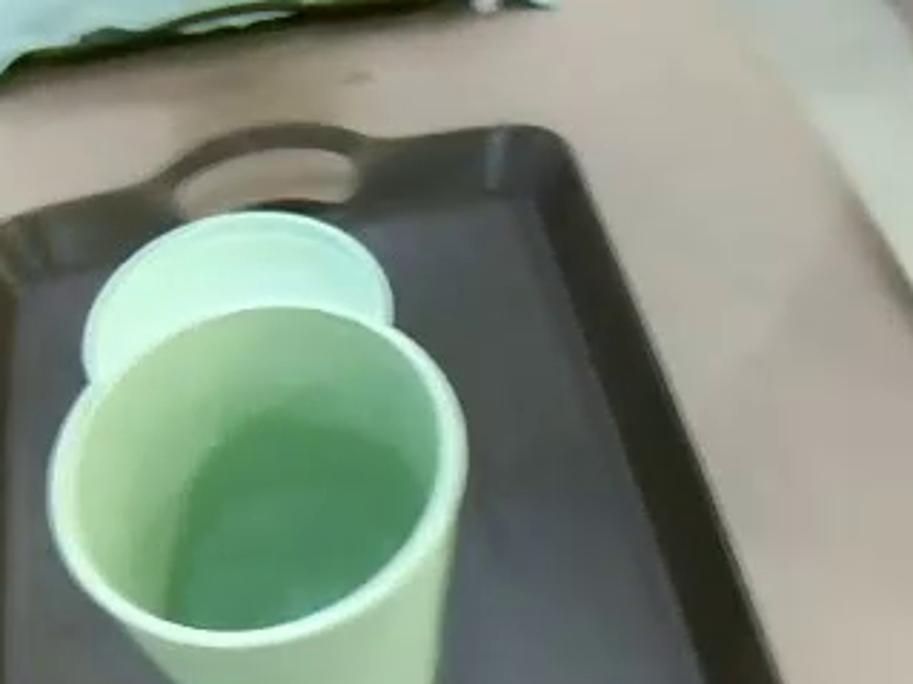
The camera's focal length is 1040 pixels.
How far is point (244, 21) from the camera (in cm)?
53.6
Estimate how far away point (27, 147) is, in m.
0.505
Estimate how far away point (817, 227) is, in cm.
47.8
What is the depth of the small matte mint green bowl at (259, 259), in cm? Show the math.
Real span ≈ 11.0 cm
Opposite edges: (90, 313), (374, 255)
Span in the image = √((374 − 90)² + (313 − 255)²) = 290 px
Distance = focal length × real span ÷ span in the image = 1040 × 11.0 ÷ 290 = 39.4 cm
